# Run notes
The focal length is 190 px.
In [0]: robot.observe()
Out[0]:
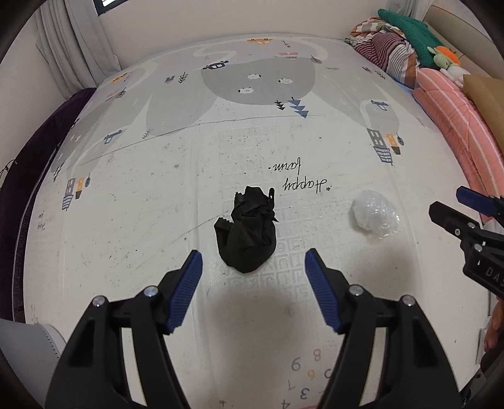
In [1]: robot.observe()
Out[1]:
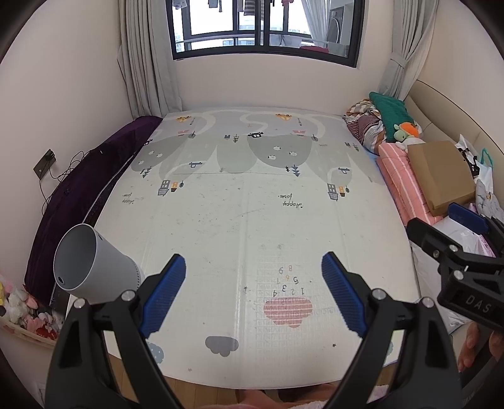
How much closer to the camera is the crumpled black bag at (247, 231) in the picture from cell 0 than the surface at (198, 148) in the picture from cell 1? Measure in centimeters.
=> 86 centimeters
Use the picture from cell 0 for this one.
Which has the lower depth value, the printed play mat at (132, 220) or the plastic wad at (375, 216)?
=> the plastic wad
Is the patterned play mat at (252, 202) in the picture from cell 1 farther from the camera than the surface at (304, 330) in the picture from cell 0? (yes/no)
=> yes
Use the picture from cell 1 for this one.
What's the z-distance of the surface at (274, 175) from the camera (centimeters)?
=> around 92 centimeters
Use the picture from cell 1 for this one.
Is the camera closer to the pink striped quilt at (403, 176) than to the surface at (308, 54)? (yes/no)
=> yes
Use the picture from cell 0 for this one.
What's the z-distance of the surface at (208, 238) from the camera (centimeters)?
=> around 29 centimeters
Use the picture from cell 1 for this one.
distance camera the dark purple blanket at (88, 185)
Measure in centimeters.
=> around 75 centimeters
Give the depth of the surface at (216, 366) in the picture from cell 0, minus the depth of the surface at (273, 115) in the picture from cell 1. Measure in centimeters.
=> -115 centimeters
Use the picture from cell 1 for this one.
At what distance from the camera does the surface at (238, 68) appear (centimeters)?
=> around 124 centimeters
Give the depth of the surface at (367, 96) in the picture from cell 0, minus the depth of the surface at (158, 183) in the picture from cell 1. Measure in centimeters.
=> -44 centimeters
